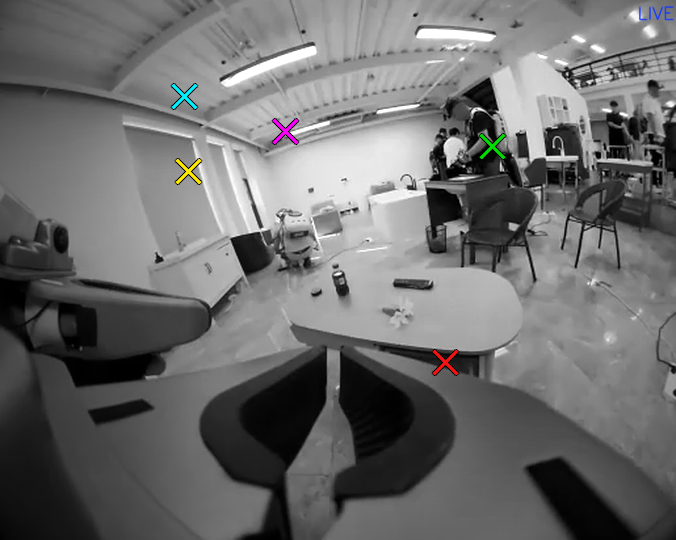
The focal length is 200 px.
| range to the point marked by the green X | 147 centimeters. |
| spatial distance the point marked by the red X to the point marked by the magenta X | 576 centimeters. |
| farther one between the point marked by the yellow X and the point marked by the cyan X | The point marked by the yellow X. |
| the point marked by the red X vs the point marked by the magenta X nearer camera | The point marked by the red X. |
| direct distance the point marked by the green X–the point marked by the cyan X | 402 centimeters. |
